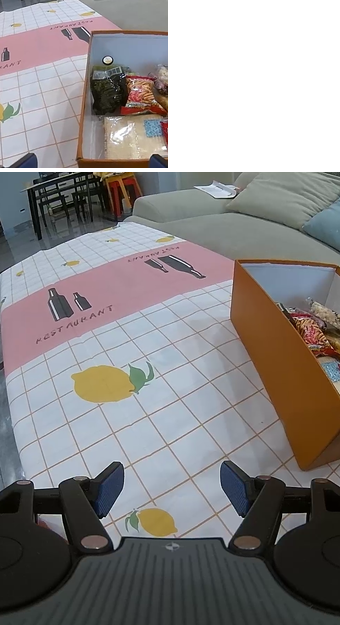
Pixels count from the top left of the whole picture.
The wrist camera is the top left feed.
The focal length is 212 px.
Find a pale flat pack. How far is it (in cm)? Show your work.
Pixel: (131, 138)
Endpoints: (104, 139), (163, 136)
Span in pixels = sqrt((163 - 104)**2 + (139 - 136)**2) = 59 px
Real span ~ 8.9 cm
Depth = focal length * real span / span in pixels = 212 * 8.9 / 59 = 32.0 cm
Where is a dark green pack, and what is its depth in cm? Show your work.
Pixel: (107, 93)
Endpoints: (108, 68), (110, 115)
Span in pixels = sqrt((110 - 108)**2 + (115 - 68)**2) = 47 px
Real span ~ 8.2 cm
Depth = focal length * real span / span in pixels = 212 * 8.2 / 47 = 37.0 cm
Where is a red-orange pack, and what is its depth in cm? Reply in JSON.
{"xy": [141, 97], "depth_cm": 33.0}
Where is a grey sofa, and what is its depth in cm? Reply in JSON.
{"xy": [153, 9], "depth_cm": 83.5}
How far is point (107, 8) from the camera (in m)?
0.88
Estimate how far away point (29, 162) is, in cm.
11.4
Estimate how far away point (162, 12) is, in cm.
80.9
